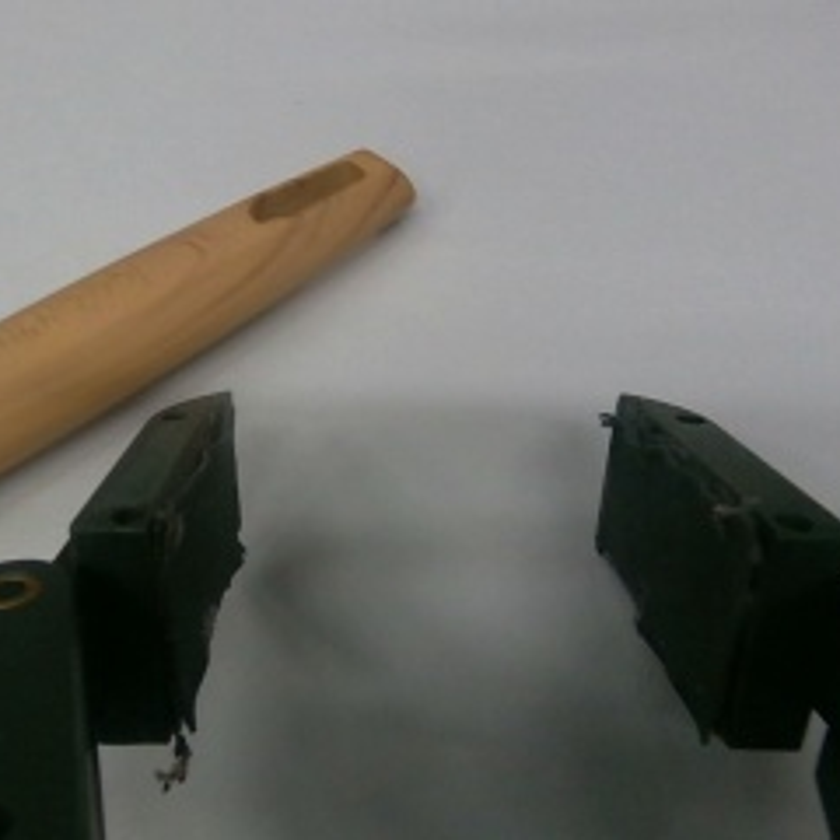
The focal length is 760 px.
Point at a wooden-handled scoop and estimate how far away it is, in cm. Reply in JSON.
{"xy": [50, 376], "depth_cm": 11.2}
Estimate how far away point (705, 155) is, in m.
0.147
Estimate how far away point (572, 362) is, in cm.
12.6
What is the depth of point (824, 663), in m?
0.067
